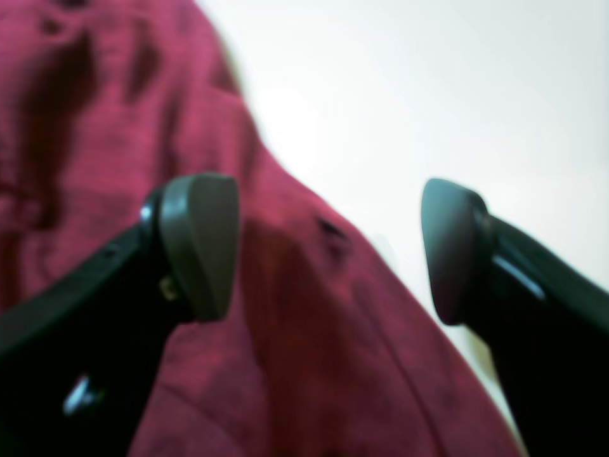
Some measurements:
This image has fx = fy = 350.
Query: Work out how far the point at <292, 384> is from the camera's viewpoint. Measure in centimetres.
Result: 12.2 centimetres.
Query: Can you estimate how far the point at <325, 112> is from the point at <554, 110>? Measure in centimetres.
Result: 10.0 centimetres.
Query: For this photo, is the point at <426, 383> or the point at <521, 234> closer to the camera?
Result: The point at <521, 234>.
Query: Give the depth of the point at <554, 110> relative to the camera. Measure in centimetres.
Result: 14.4 centimetres.
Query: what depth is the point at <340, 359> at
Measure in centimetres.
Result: 11.5 centimetres.
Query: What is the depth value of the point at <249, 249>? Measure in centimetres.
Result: 13.2 centimetres.
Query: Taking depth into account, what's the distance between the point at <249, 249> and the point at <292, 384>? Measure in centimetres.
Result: 5.0 centimetres.
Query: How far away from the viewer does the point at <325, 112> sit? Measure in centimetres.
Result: 15.4 centimetres.
